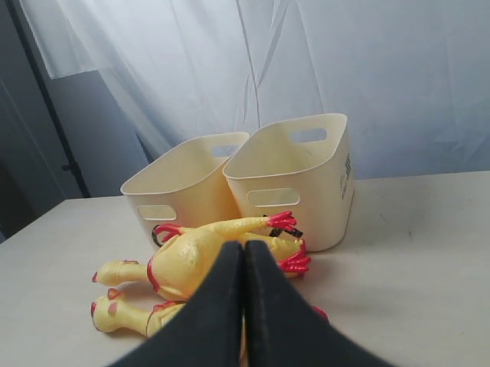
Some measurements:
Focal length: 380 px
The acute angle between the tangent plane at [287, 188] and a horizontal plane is 75°.
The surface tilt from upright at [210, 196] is 3°.
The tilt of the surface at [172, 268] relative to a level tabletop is 68°.
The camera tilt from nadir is 66°.
